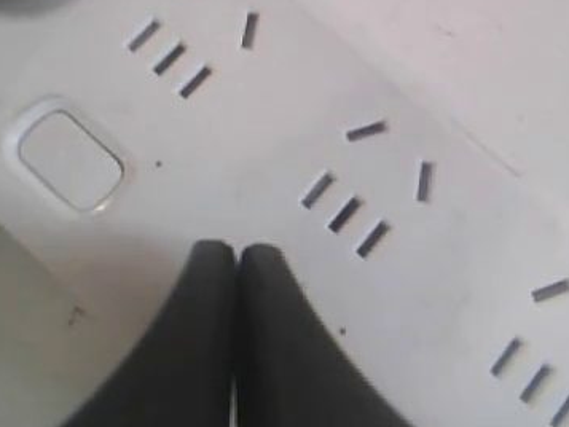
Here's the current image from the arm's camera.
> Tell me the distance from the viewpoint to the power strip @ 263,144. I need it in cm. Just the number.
14.3
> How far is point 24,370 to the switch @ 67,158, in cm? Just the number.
4.1
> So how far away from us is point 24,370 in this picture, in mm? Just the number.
147
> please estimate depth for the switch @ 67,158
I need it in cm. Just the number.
13.7
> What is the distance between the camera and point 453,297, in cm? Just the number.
14.5
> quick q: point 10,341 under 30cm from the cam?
yes
